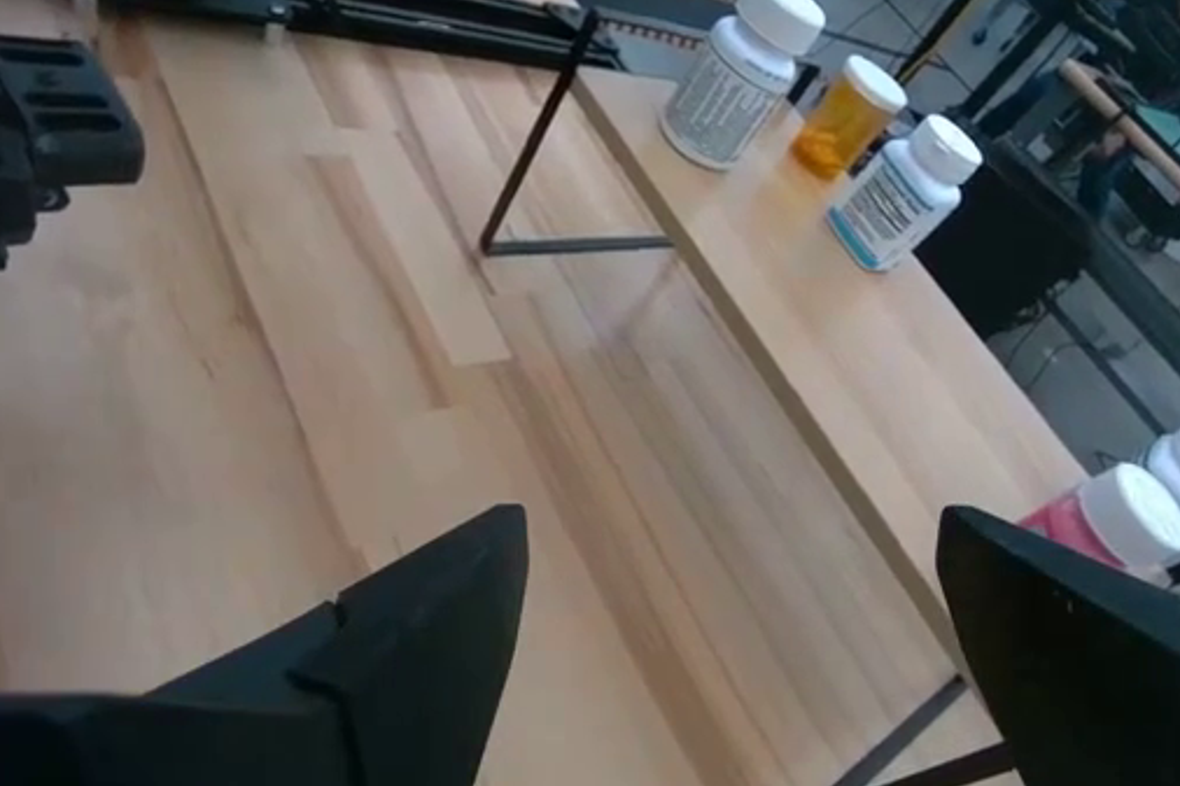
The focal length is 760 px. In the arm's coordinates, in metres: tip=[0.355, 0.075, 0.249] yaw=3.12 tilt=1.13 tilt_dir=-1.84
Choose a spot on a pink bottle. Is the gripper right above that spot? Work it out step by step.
Pink bottle: at (1113, 518)
Where the gripper would land: below the image
Error right in the image ≈ 0.211 m
Error up in the image ≈ 0.096 m
Image right, in the arm's axes = (cos(yaw), sin(yaw)) = (cos(3.12), sin(3.12)) = (-1.000, 0.022)
Image up, in the arm's axes = (-sin(yaw), cos(yaw)) = (-0.022, -1.000)
Move = error right × image right + error up × image up = 0.211 × (-1.000, 0.022) + 0.096 × (-0.022, -1.000) = (-0.213, -0.091) m
Goal = tip + move = (0.355, 0.075) + (-0.213, -0.091) = (0.142, -0.016) m
Length of the move = √((-0.213)² + (-0.091)²) = 0.232 m
Lined up (within 0.02 m)? 0.232 ≥ 0.02, so no
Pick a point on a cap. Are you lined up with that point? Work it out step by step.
Cap: at (947, 155)
Where the gripper would land: below the image
Error right in the image ≈ 0.181 m
Error up in the image ≈ 0.308 m
Image right, in the arm's axes = (cos(yaw), sin(yaw)) = (cos(3.12), sin(3.12)) = (-1.000, 0.022)
Image up, in the arm's axes = (-sin(yaw), cos(yaw)) = (-0.022, -1.000)
Move = error right × image right + error up × image up = 0.181 × (-1.000, 0.022) + 0.308 × (-0.022, -1.000) = (-0.188, -0.304) m
Goal = tip + move = (0.355, 0.075) + (-0.188, -0.304) = (0.167, -0.229) m
Length of the move = √((-0.188)² + (-0.304)²) = 0.357 m
Lined up (within 0.02 m)? 0.357 ≥ 0.02, so no
